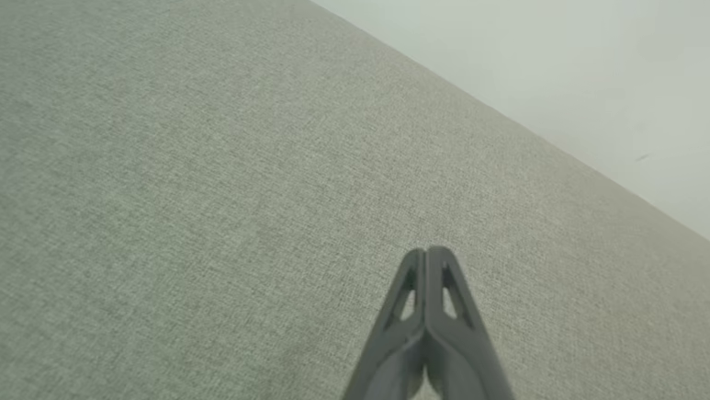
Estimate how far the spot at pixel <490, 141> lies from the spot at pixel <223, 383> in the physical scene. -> Approximately 11.2 inches.
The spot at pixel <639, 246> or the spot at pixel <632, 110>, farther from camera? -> The spot at pixel <632, 110> is farther.
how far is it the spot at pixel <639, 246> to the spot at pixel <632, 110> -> About 12.5 inches apart.
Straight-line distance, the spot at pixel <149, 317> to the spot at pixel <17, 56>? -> Somewhere around 6.5 inches.
